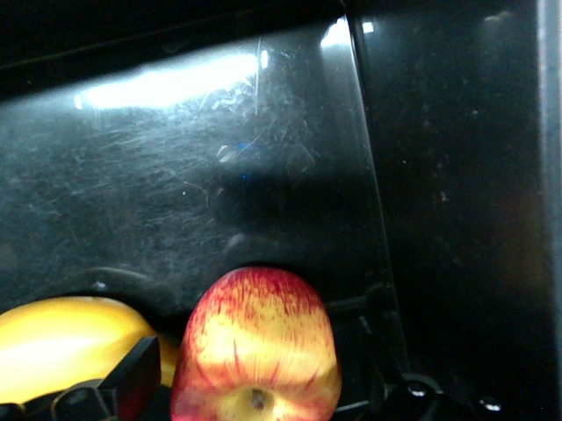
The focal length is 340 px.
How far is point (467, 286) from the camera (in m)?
0.116
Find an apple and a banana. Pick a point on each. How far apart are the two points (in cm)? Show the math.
Apple: pixel (258, 360), depth ≈ 12.0 cm
Banana: pixel (61, 342), depth ≈ 14.4 cm
Gap across the image ≈ 8.6 cm
Depth gap = 14.4 - 12.0 = 2.4 cm
Straight-line distance = sqrt(gap across the image^2 + depth gap^2) = sqrt(8.6^2 + 2.4^2) = 8.9 cm
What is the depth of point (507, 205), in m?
0.088
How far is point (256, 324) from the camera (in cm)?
12.8
